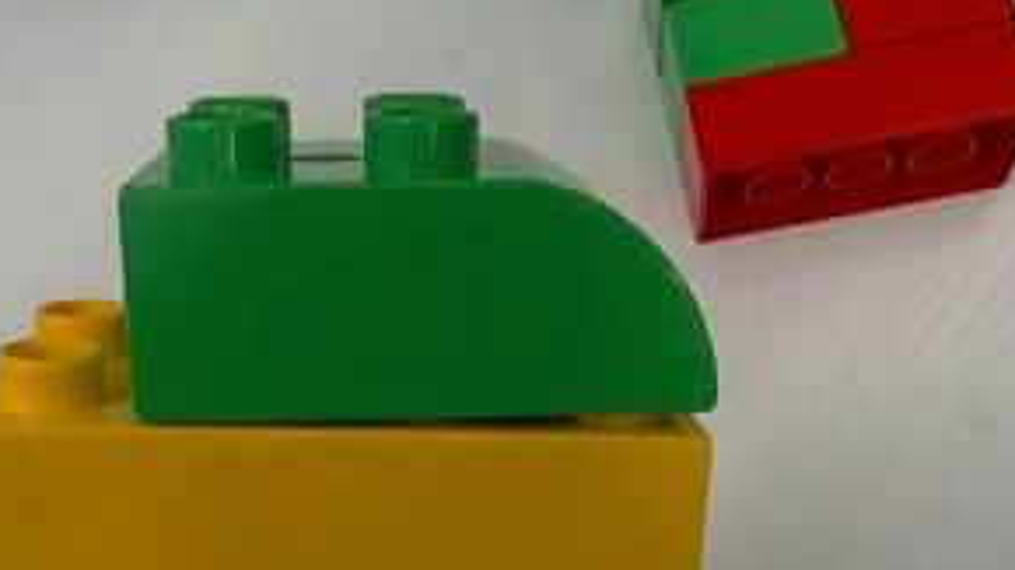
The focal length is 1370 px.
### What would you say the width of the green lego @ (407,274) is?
From the image, the width of the green lego @ (407,274) is estimated at 2.6cm.

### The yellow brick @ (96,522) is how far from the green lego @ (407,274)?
Between the green lego @ (407,274) and the yellow brick @ (96,522), the distance is 3.2cm.

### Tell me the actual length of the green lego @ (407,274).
In real life, the green lego @ (407,274) is about 4.2cm long.

